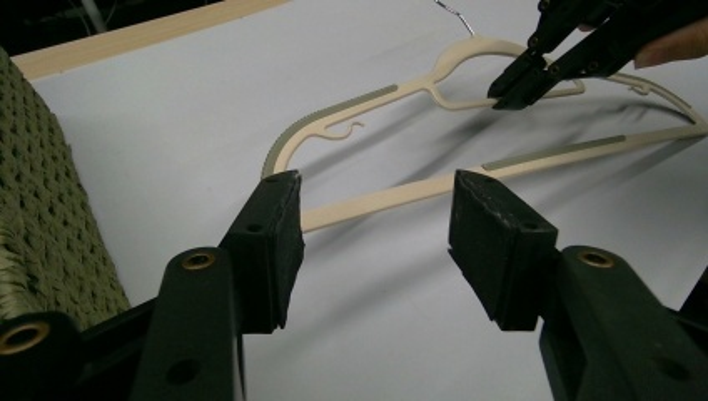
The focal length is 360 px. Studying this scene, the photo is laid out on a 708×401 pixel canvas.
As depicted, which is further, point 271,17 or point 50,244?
point 271,17

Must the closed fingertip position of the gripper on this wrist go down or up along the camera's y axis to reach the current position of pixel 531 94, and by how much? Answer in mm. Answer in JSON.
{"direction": "up", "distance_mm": 70}

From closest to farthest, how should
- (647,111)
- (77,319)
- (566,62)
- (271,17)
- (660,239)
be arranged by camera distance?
(77,319) < (566,62) < (660,239) < (647,111) < (271,17)

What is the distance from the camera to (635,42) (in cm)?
19.8

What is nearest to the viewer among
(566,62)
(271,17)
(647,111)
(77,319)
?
(77,319)

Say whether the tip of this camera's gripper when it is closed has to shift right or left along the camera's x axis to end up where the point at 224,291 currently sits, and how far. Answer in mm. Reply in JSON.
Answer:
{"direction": "left", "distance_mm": 28}

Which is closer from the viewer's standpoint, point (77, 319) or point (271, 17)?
point (77, 319)

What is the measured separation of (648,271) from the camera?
9.74 inches

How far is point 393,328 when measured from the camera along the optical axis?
0.213 m

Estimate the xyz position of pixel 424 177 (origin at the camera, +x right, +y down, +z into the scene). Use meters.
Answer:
(0.056, -0.018, 0.288)

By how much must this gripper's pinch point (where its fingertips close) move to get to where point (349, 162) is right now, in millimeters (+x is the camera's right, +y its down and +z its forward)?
(-8, -26, 186)

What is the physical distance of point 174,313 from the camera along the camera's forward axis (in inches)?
2.40

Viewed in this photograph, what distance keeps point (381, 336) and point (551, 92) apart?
30.0 centimetres

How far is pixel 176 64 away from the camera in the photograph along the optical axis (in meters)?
0.367

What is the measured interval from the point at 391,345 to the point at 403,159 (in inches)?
5.90

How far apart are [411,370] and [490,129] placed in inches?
8.84

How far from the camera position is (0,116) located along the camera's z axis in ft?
0.600

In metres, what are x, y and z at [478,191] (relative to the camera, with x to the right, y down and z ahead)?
(0.033, -0.003, 0.096)

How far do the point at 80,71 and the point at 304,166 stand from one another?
25.7cm

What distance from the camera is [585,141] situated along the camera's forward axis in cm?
32.7

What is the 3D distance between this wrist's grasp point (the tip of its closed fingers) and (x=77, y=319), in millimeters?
113

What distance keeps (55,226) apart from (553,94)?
0.405 metres

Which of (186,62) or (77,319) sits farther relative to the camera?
(186,62)

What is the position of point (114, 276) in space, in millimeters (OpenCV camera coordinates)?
(-141, 44, 211)

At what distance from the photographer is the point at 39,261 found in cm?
12.0

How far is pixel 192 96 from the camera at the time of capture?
1.103 ft

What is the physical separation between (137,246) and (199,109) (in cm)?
14.3
